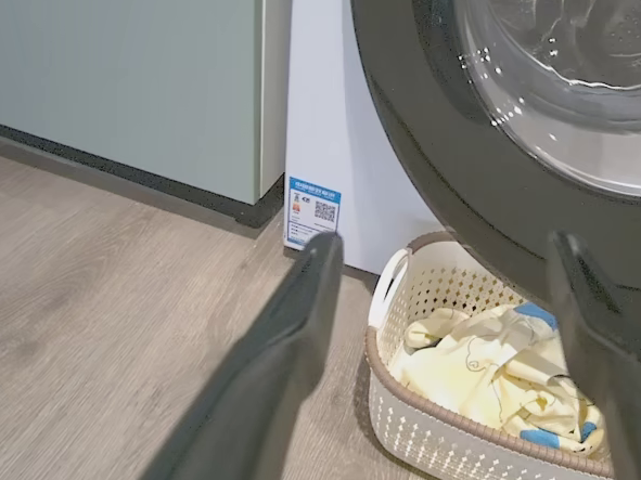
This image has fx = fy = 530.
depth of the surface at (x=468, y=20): 45.7 centimeters
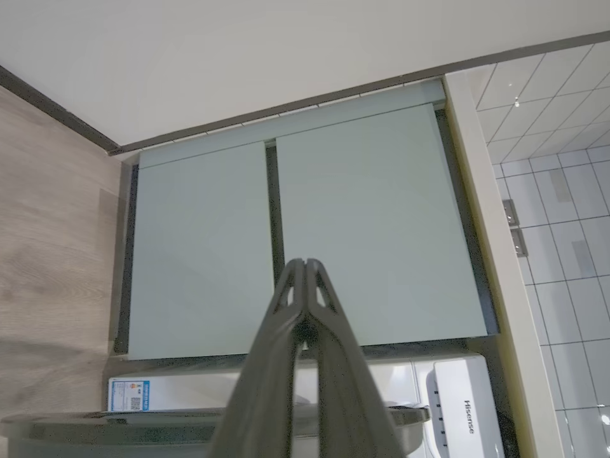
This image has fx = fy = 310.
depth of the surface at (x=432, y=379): 53.9 centimeters
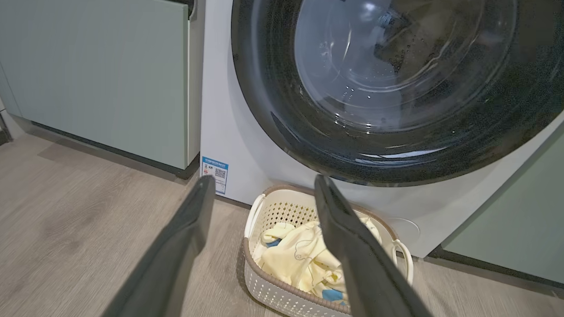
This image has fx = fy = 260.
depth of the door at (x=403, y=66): 42.2 centimeters
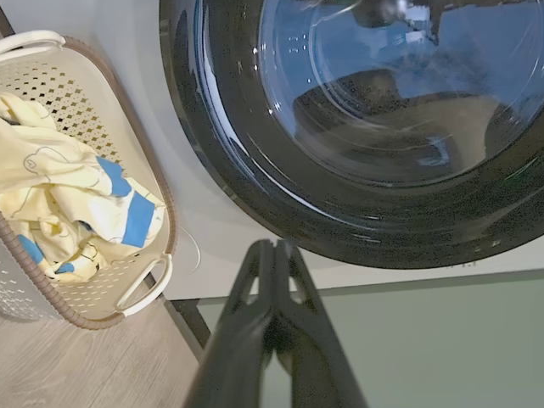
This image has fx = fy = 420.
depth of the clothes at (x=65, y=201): 42.3 centimeters
